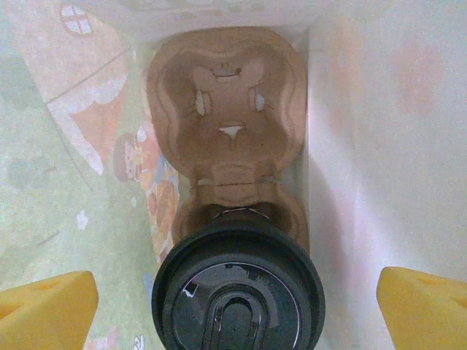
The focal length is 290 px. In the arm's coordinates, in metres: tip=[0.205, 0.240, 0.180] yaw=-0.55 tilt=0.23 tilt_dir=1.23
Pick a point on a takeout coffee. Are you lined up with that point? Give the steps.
Takeout coffee: pixel (238, 291)
Where the gripper would land: (241, 226)
Offset right in the image ≈ -0.002 m
Offset up in the image ≈ -0.026 m
Image right, in the arm's axes = (cos(yaw), sin(yaw)) = (cos(-0.55), sin(-0.55)) = (0.853, -0.523)
Image up, in the arm's axes = (-sin(yaw), cos(yaw)) = (0.523, 0.853)
Move = offset right * image right + offset up * image up = -0.002 * (0.853, -0.523) + (-0.026) * (0.523, 0.853) = (-0.015, -0.021) m
New position = tip + move = (0.205, 0.240) + (-0.015, -0.021) = (0.190, 0.219) m
Distance to move = sqrt((-0.015)^2 + (-0.021)^2) = 0.026 m
Lined up (within 0.02 m)? 0.026 >= 0.02, so no
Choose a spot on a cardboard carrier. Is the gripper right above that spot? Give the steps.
Cardboard carrier: pixel (226, 109)
Where the gripper would land: (241, 226)
Offset right in the image ≈ -0.014 m
Offset up in the image ≈ 0.058 m
Image right, in the arm's axes = (cos(yaw), sin(yaw)) = (cos(-0.55), sin(-0.55)) = (0.853, -0.523)
Image up, in the arm's axes = (-sin(yaw), cos(yaw)) = (0.523, 0.853)
Move = offset right * image right + offset up * image up = -0.014 * (0.853, -0.523) + 0.058 * (0.523, 0.853) = (0.018, 0.057) m
New position = tip + move = (0.205, 0.240) + (0.018, 0.057) = (0.223, 0.297) m
Distance to move = sqrt(0.018^2 + 0.057^2) = 0.060 m
Lined up (within 0.02 m)? 0.060 >= 0.02, so no
